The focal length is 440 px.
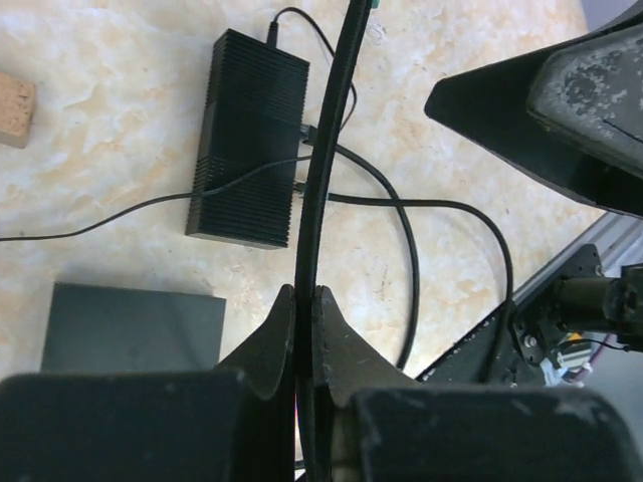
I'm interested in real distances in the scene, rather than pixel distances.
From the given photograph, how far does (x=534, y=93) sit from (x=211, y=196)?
221mm

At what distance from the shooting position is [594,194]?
167 millimetres

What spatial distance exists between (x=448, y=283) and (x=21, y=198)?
359 millimetres

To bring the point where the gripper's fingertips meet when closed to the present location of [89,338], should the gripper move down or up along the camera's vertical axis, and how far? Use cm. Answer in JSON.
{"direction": "down", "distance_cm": 3.5}

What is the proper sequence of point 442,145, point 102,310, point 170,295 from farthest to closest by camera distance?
1. point 442,145
2. point 170,295
3. point 102,310

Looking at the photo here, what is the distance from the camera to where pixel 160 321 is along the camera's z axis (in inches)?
10.13

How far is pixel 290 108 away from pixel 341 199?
8.7 cm

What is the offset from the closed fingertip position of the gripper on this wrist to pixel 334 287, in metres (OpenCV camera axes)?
(0.015, 0.019, 0.208)

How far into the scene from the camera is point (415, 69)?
41.8cm

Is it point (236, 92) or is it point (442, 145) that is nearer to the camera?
point (236, 92)

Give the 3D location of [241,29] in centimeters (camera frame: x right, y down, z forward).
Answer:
(-6.0, -15.8, 32.1)

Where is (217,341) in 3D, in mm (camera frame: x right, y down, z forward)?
(-67, 65, 277)

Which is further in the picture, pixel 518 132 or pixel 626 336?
pixel 626 336

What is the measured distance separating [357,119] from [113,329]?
25.4 cm

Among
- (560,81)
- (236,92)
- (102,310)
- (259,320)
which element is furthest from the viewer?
(259,320)

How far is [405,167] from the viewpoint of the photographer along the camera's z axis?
0.406 metres

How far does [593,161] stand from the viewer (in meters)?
0.165

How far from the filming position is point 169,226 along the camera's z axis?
287mm

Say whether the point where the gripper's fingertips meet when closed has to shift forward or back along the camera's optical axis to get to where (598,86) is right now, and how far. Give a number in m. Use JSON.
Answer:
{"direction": "back", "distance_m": 0.064}

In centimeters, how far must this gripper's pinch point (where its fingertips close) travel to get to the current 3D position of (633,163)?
9.7

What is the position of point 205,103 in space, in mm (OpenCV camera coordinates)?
(-82, -97, 303)

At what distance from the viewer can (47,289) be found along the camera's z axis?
247mm

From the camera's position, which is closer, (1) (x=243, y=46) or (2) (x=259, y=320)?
(1) (x=243, y=46)

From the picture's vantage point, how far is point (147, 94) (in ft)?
0.924

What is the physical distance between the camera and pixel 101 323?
9.43 inches

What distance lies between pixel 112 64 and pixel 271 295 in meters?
0.190
